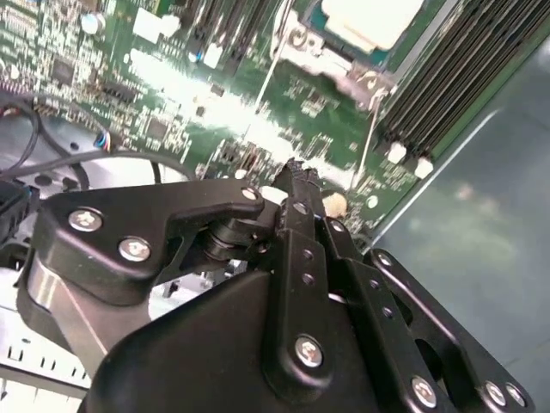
From where this photo was taken, how far away is the spot at (469, 83)?

18.9 cm.

how far is the spot at (144, 69) from the spot at (78, 125) in real life

5.8 cm.

the depth at the spot at (275, 329)?

6.5 cm.

